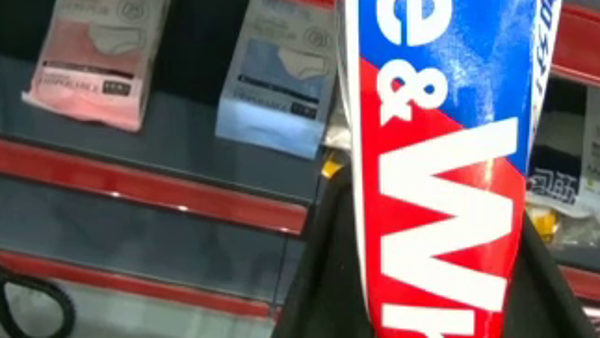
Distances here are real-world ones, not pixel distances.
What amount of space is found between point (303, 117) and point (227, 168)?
10.5cm

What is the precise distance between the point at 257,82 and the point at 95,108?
176 millimetres

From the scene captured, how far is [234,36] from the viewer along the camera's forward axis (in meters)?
0.773

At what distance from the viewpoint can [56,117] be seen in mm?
711

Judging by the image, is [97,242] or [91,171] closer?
[91,171]

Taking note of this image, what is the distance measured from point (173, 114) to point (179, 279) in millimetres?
413

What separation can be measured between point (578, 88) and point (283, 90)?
0.360 m

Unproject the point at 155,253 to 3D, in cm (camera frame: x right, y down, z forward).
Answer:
(-24.4, 14.5, 106.0)

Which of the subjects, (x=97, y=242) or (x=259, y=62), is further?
(x=97, y=242)

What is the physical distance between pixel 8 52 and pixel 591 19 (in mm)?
633

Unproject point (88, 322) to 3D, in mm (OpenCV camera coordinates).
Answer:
(-376, 275, 1120)

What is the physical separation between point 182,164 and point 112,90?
10.8 cm

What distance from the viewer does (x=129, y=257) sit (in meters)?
1.056

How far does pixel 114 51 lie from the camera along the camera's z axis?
0.709 meters

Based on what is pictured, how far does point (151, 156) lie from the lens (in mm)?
710

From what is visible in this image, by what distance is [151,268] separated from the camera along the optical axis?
41.51 inches

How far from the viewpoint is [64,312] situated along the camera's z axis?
1.109 meters

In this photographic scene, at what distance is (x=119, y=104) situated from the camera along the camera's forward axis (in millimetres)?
691

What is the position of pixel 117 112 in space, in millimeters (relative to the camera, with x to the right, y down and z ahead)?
(-197, -60, 693)

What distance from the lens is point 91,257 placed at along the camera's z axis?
105.3 centimetres
